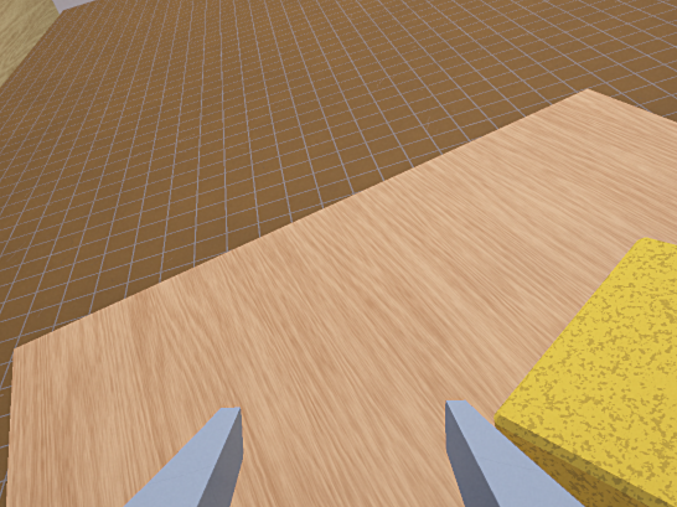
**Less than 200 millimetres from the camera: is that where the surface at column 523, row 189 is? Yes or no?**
no

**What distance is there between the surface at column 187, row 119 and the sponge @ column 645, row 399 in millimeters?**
The actual distance between the surface at column 187, row 119 and the sponge @ column 645, row 399 is close to 426 millimetres.

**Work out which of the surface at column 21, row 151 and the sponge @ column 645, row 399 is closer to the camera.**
Out of the surface at column 21, row 151 and the sponge @ column 645, row 399, closest to the camera is the sponge @ column 645, row 399.

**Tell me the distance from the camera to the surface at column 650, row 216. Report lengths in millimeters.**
The z-distance from the camera to the surface at column 650, row 216 is 276 millimetres.

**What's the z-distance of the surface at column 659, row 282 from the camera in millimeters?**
The scene depth at the surface at column 659, row 282 is 197 millimetres.

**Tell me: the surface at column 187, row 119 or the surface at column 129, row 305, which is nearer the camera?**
Between the surface at column 187, row 119 and the surface at column 129, row 305, the one more in the foreground is the surface at column 129, row 305.

